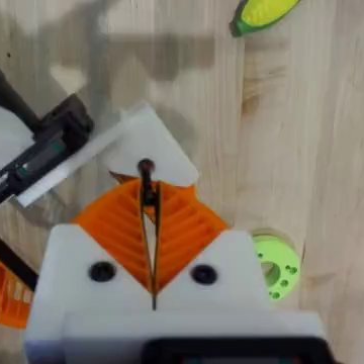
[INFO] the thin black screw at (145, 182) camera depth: 19 centimetres
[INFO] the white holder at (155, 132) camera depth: 20 centimetres
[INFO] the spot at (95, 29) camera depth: 35 centimetres
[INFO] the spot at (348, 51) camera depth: 41 centimetres
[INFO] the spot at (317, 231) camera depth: 47 centimetres
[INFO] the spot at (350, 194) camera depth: 46 centimetres
